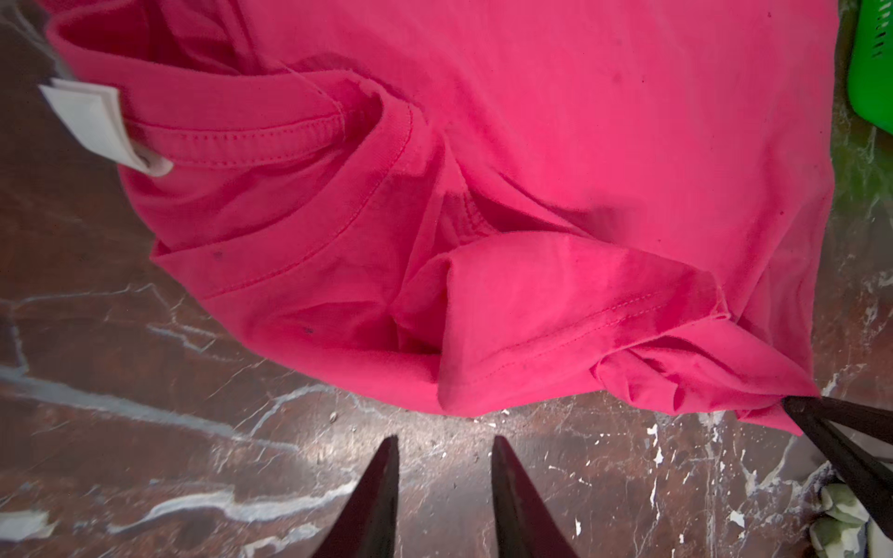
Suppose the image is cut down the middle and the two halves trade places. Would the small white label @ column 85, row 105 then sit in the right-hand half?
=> yes
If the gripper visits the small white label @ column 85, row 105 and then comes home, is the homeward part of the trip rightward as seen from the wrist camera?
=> yes
